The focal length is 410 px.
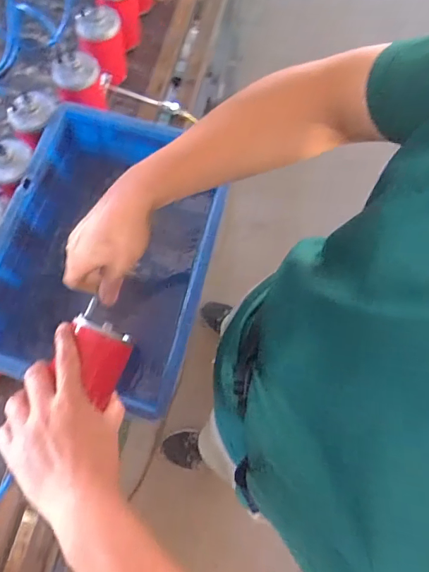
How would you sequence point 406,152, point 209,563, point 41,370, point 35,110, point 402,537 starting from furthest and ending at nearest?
point 209,563
point 35,110
point 41,370
point 406,152
point 402,537

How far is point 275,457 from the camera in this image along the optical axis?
0.39 metres

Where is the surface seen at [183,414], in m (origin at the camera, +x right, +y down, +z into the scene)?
(-0.108, 0.403, 1.380)

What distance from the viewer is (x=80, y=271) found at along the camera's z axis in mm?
424

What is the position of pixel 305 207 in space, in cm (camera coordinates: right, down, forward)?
(32.7, -30.0, 152.8)

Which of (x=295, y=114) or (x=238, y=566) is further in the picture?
(x=238, y=566)

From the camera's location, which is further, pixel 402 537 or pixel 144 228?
pixel 144 228

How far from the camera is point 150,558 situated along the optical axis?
34.3 cm

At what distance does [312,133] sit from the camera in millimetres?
404

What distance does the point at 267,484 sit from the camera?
1.369ft

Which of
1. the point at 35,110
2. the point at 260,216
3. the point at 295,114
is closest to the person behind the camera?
the point at 295,114

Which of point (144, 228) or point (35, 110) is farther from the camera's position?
point (35, 110)

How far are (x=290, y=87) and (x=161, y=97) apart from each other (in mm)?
421

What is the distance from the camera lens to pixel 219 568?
1.30m

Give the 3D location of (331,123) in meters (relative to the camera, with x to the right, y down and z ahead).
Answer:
(0.114, -0.162, 0.400)

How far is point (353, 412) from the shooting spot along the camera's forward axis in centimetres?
29.8

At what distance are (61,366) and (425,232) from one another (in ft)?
1.12

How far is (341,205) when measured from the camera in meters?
1.53

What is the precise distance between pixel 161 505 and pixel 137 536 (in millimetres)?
1097

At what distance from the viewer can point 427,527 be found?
0.25m

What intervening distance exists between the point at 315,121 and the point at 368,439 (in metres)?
0.28

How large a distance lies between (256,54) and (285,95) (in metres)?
1.55

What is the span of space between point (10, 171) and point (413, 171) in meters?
0.51
